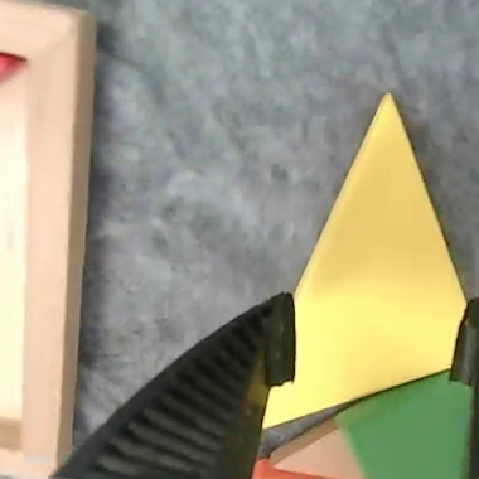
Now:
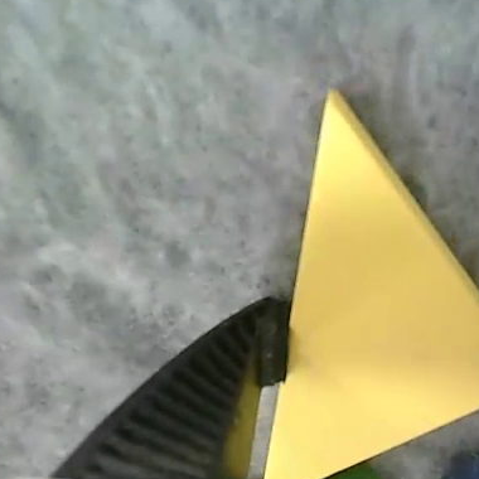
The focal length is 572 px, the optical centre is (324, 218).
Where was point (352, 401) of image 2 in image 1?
[444, 288]
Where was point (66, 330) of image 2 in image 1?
[190, 262]
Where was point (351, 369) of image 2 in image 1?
[440, 257]
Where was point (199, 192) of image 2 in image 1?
[295, 115]
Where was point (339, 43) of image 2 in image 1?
out of view
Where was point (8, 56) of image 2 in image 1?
[136, 17]
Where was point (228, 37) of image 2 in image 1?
out of view
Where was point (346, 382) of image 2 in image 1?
[437, 270]
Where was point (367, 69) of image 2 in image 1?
out of view
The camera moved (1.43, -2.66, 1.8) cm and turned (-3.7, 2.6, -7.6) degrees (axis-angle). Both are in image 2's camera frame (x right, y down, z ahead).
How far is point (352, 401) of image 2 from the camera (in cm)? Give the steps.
Match in image 1: (444, 288)
Lens distortion: small
With the camera's turn undone = (444, 288) rotated by (3.7, -2.6, 7.6) degrees = (409, 264)
Shift in y = 264 − 401 = -137 px
Pixels from centre = 264 − 218 = 46 px
Depth = (focal length × move down − pixels from centre × move ahead) / shift = (572 × (-2.66) − 46 × 1.8) / (-137) = (-1521.52 − 82.8) / (-137) = -1604.32 / (-137) = 11.7 cm
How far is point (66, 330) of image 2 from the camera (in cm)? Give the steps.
Match in image 1: (190, 262)
Lens distortion: small
With the camera's turn undone = (190, 262) rotated by (3.7, -2.6, 7.6) degrees = (160, 205)
Shift in y = 205 − 330 = -125 px
Pixels from centre = 205 − 218 = -13 px
Depth = (focal length × move down − pixels from centre × move ahead) / shift = (572 × (-2.66) − (-13) × 1.8) / (-125) = (-1521.52 − (-23.4)) / (-125) = -1498.12 / (-125) = 12.0 cm
